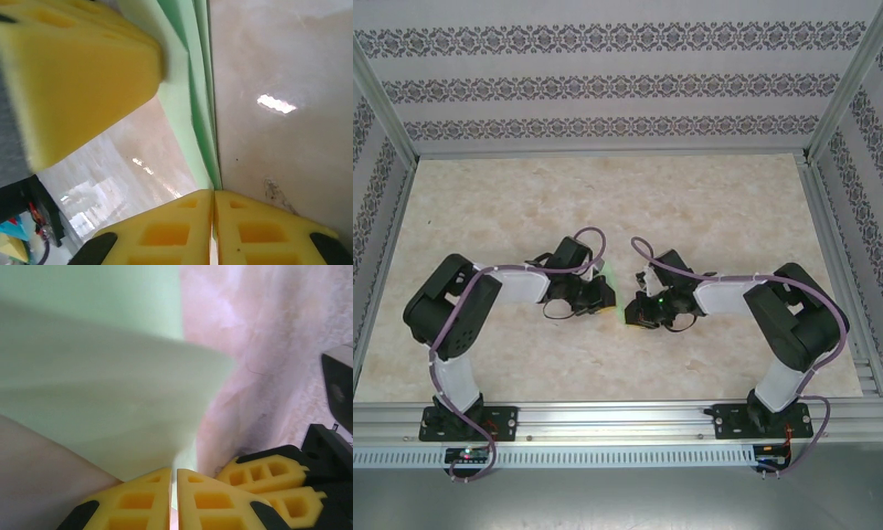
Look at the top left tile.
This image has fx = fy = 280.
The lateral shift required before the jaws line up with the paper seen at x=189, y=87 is 0.8 cm to the left.
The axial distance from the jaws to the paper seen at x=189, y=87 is 0.9 cm.
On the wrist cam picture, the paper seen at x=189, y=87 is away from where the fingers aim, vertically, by 3.8 cm up.
